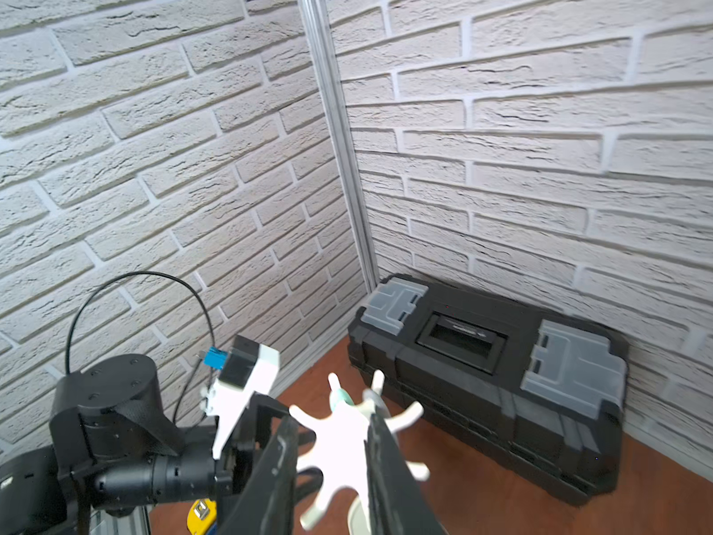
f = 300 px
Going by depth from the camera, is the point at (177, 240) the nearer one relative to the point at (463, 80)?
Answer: no
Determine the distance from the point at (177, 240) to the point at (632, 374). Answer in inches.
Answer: 30.2
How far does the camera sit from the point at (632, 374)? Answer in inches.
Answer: 18.9
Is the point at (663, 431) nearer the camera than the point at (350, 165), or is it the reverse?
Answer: point at (663, 431)
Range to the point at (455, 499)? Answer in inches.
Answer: 19.8
